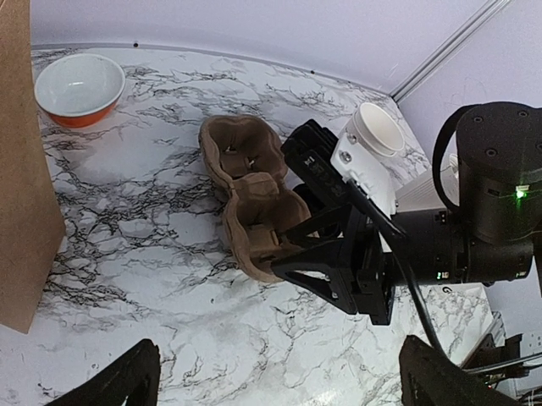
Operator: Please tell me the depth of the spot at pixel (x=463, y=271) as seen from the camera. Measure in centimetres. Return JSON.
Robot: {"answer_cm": 15.8}
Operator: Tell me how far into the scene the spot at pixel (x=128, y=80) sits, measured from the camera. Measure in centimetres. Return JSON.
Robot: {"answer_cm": 36.5}
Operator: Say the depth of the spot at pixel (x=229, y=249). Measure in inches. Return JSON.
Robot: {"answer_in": 13.0}
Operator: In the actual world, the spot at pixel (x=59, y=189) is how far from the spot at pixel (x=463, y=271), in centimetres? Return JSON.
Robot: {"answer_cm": 38.7}
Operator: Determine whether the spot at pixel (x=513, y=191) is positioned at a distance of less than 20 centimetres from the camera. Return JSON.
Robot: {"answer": true}
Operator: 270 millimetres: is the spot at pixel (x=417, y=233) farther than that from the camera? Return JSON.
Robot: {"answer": false}
